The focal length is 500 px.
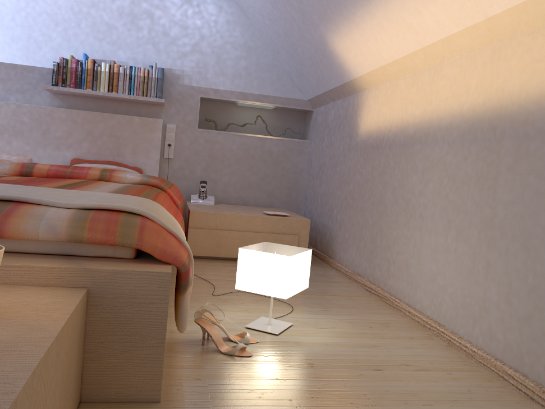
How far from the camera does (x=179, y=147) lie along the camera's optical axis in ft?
14.0

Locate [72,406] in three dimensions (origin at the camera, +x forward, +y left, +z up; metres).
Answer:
(1.20, 0.48, -0.48)

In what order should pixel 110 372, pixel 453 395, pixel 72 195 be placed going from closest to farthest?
pixel 110 372, pixel 453 395, pixel 72 195

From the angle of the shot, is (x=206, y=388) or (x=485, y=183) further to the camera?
(x=485, y=183)

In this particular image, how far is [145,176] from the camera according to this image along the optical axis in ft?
10.6

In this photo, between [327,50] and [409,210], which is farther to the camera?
[327,50]

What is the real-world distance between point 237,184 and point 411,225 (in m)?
2.14

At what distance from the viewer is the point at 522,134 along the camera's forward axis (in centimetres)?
177

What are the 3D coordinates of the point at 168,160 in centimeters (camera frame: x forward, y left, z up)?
(419, 88, 37)

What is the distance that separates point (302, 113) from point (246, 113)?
21.3 inches

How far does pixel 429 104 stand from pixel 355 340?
1.20 meters

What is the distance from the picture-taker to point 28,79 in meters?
3.98

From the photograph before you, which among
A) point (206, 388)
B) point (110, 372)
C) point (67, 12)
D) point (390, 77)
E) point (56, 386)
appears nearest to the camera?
point (56, 386)

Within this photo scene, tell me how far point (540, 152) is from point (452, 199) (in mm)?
533

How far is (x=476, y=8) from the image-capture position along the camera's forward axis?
1923 mm

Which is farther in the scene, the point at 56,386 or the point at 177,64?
the point at 177,64

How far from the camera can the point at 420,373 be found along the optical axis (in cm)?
173

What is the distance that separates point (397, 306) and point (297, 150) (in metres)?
2.21

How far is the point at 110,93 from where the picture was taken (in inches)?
154

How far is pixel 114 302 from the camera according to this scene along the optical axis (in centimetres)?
130

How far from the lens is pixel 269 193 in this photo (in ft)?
14.6

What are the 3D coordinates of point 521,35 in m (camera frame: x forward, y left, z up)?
(1.82, -0.91, 0.62)

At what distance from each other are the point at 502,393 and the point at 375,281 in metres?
1.29
